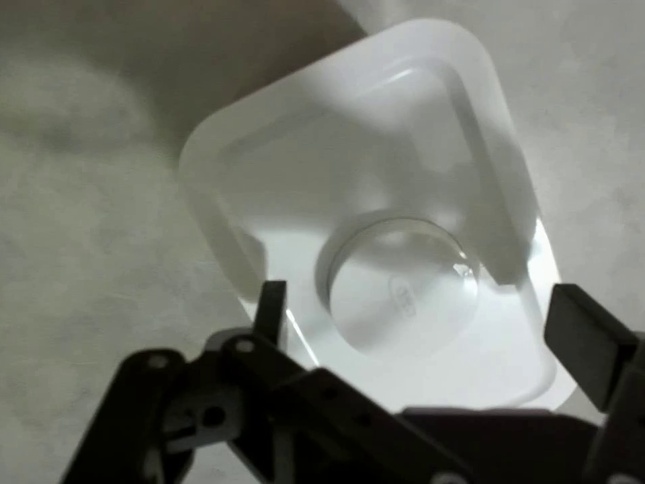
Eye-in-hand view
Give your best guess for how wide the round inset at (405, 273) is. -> Best guess: 5.3 centimeters.
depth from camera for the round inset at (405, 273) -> I'd say 17.2 centimeters.
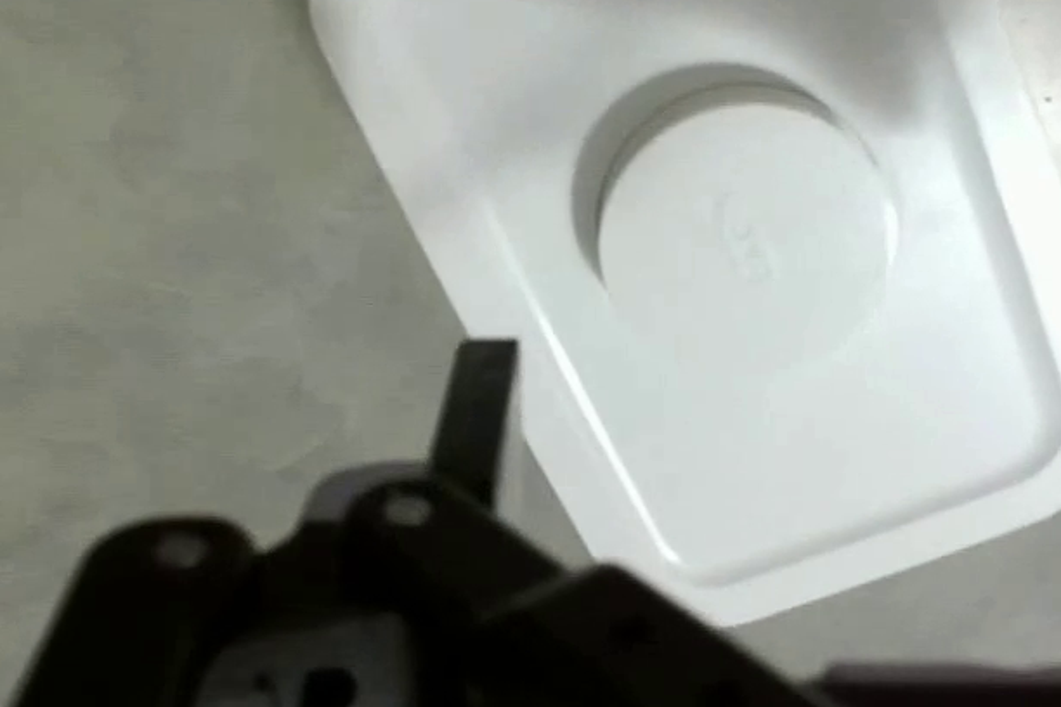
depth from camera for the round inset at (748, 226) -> I'd say 22.2 centimeters.
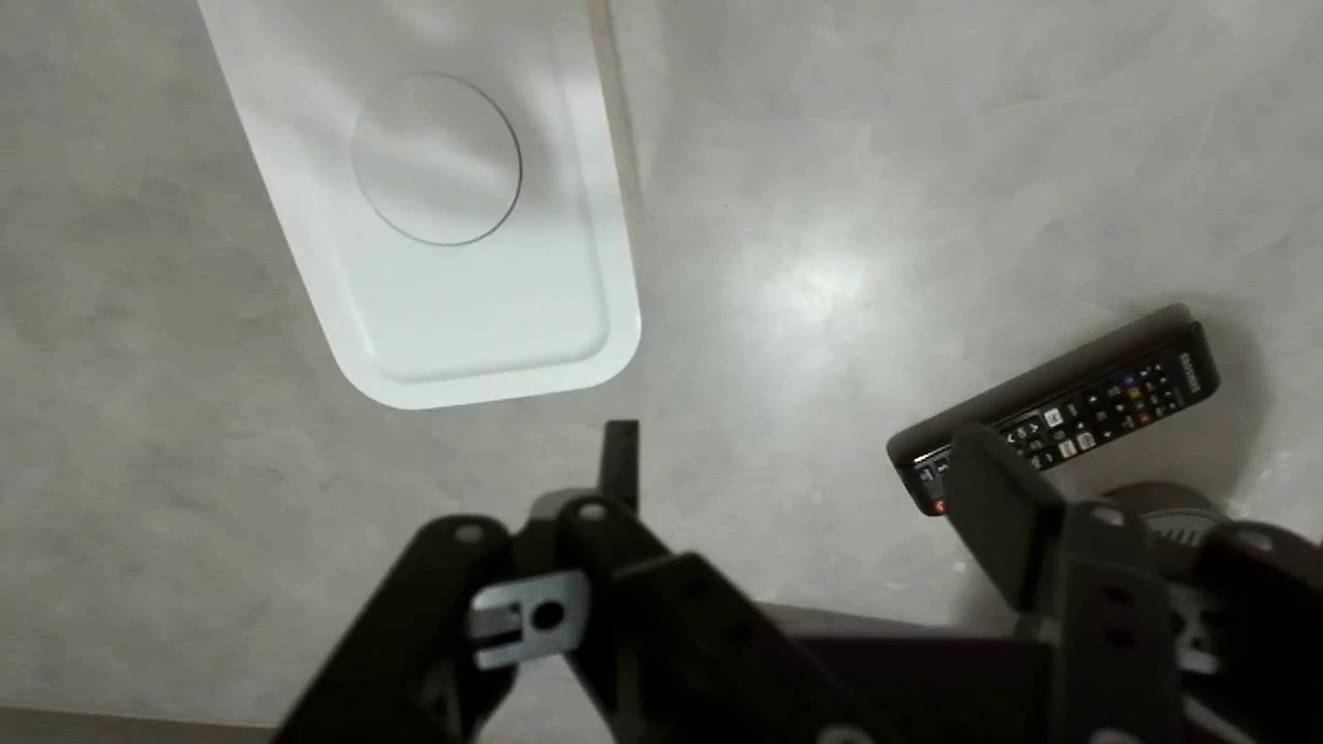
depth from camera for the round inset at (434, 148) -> I'd say 22.5 centimeters.
